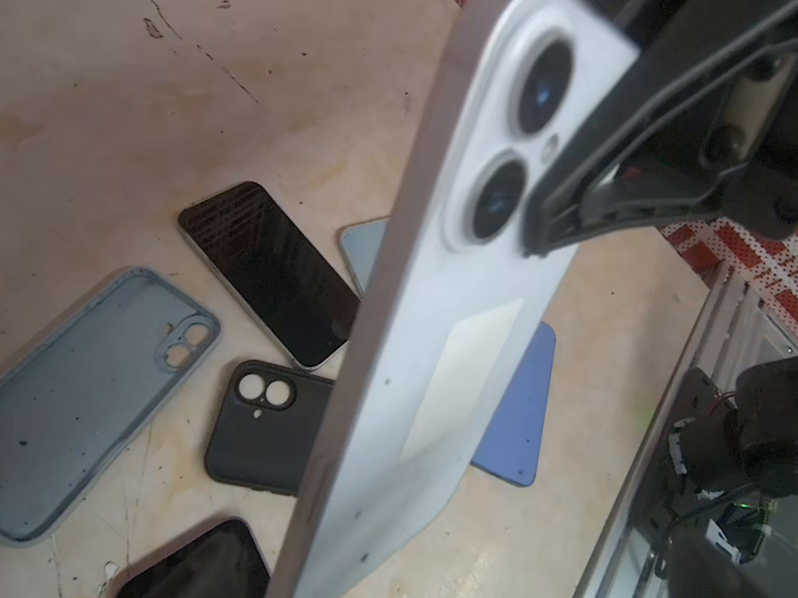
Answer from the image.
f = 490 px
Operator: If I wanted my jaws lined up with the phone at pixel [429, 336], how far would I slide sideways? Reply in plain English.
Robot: From here, 0.4 cm left.
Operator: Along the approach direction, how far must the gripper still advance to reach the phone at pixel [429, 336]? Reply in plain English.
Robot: About 1.7 cm, forward only.
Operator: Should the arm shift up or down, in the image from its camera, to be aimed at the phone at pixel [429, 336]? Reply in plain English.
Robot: Up from the camera's view.
